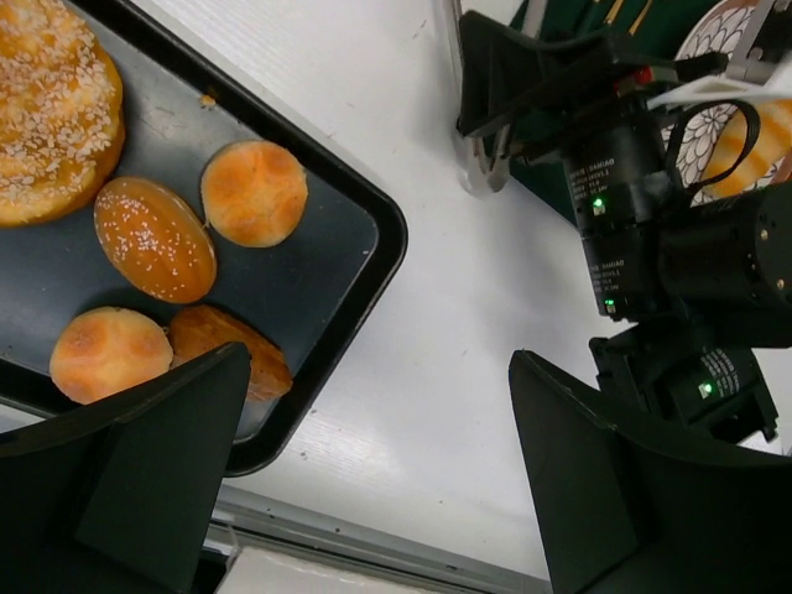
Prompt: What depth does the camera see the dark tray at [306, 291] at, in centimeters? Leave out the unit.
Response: 36.7

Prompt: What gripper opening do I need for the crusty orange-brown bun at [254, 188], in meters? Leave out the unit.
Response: 0.065

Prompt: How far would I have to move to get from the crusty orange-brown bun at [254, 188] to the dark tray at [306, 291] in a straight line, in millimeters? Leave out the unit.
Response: 94

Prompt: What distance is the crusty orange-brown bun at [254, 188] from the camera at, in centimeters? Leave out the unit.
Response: 29.9

